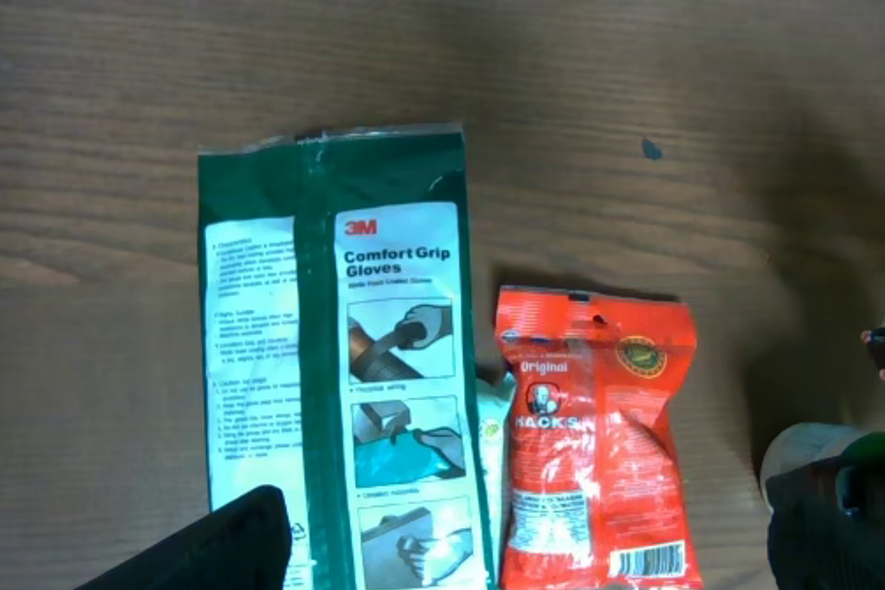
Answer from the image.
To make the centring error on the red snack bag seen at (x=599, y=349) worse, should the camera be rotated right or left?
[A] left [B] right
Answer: A
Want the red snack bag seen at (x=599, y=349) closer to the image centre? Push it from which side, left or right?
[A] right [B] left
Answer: A
